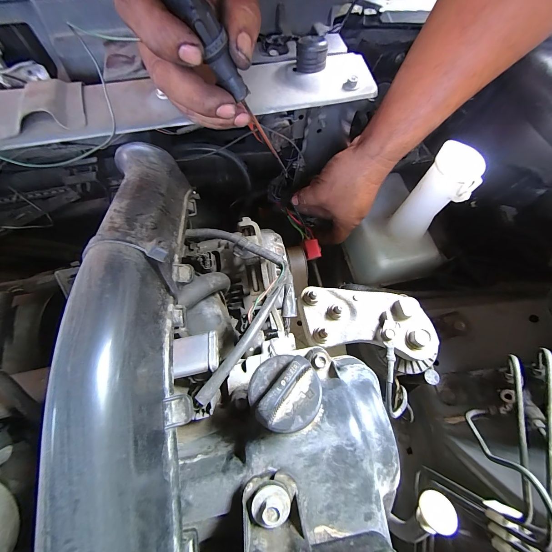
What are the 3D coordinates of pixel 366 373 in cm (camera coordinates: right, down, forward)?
(7.3, 8.0, 20.8)

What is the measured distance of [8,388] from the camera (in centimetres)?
17.0

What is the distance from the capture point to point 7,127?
22.6 centimetres

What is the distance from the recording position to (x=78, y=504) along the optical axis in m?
0.08

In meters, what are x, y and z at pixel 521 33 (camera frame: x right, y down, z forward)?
(0.185, -0.182, 0.193)

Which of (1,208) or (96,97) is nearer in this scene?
(96,97)

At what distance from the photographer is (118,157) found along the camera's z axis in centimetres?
18.6

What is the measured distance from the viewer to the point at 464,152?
24.2cm

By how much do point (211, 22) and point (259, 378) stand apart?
228 mm

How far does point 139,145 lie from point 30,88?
0.17m

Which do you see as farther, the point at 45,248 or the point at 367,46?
the point at 45,248

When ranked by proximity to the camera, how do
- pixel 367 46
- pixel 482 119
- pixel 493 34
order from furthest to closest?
1. pixel 367 46
2. pixel 482 119
3. pixel 493 34

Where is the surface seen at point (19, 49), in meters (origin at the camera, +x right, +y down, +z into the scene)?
(-0.340, -0.301, 0.340)

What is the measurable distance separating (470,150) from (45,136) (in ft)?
1.27

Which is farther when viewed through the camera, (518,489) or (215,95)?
(518,489)

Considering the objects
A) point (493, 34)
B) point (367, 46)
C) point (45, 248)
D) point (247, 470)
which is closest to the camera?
point (247, 470)

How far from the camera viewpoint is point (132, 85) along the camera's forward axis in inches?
9.89

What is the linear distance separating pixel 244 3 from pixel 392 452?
0.32m

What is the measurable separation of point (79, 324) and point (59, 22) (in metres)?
0.39

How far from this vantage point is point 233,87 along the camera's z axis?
0.614 feet

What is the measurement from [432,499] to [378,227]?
0.969 feet

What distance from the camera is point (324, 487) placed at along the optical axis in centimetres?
16.2

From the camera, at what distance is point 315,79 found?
253 millimetres
